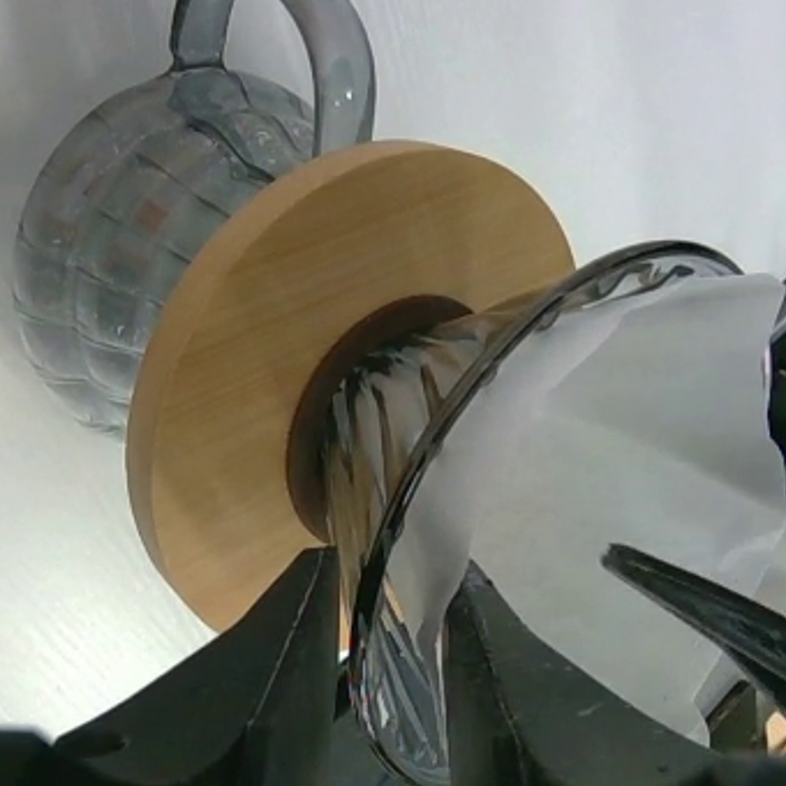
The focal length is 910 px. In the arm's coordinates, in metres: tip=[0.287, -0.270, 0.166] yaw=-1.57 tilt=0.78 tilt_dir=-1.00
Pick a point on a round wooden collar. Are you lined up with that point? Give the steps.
Round wooden collar: at (287, 324)
Spot straight below the gripper: (273, 501)
Offset right in the image ≈ 0.004 m
Offset up in the image ≈ 0.035 m
Image right, in the arm's axes = (cos(yaw), sin(yaw)) = (cos(-1.57), sin(-1.57)) = (0.001, -1.000)
Image up, in the arm's axes = (-sin(yaw), cos(yaw)) = (1.000, 0.001)
Move = offset right × image right + offset up × image up = 0.004 × (0.001, -1.000) + 0.035 × (1.000, 0.001) = (0.035, -0.004) m
New position = tip + move = (0.287, -0.270) + (0.035, -0.004) = (0.322, -0.274) m
Length of the move = √(0.035² + (-0.004)²) = 0.035 m
Lined up (within 0.02 m)? 0.035 ≥ 0.02, so no
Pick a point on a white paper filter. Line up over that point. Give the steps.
White paper filter: at (648, 449)
Spot straight below the gripper: (273, 501)
Offset right in the image ≈ 0.048 m
Offset up in the image ≈ 0.014 m
Image right, in the arm's axes = (cos(yaw), sin(yaw)) = (cos(-1.57), sin(-1.57)) = (0.001, -1.000)
Image up, in the arm's axes = (-sin(yaw), cos(yaw)) = (1.000, 0.001)
Move = offset right × image right + offset up × image up = 0.048 × (0.001, -1.000) + 0.014 × (1.000, 0.001) = (0.014, -0.048) m
New position = tip + move = (0.287, -0.270) + (0.014, -0.048) = (0.301, -0.318) m
Length of the move = √(0.014² + (-0.048)²) = 0.050 m
Lined up before the move (within 0.02 m)? 0.050 ≥ 0.02, so no
